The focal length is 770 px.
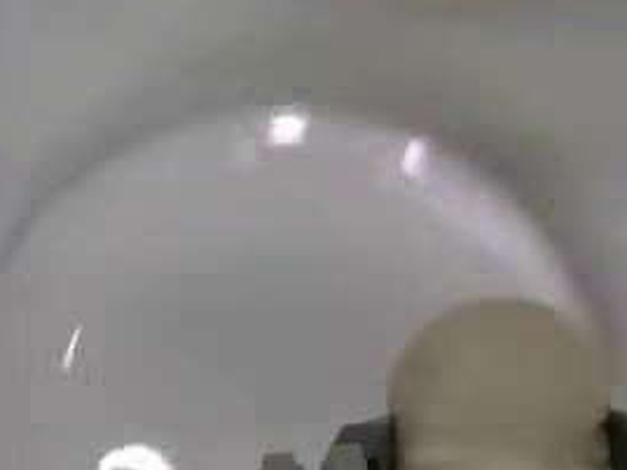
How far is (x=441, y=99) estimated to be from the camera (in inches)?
16.82

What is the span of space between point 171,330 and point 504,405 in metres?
0.23

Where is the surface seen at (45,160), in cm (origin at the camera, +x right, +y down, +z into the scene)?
(-13.3, -3.8, 43.4)

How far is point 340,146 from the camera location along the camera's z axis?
15.77 inches

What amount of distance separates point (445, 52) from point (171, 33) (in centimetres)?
14.6

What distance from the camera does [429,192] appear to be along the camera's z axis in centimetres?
40.1

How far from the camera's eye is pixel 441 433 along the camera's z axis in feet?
0.74

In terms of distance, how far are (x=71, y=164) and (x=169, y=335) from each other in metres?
0.10

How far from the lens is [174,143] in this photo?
0.40 meters

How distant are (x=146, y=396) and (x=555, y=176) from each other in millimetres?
246

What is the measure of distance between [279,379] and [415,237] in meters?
0.10

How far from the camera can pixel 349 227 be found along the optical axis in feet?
1.35

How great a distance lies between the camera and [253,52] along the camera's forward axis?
436 millimetres

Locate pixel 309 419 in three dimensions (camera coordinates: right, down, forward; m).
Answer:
(-0.001, 0.096, 0.408)

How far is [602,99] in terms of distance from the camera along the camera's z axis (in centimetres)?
42.3

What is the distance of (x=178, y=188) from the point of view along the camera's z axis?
406 millimetres

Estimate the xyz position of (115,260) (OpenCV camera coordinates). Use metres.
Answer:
(-0.094, 0.013, 0.409)

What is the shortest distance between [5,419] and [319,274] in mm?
163
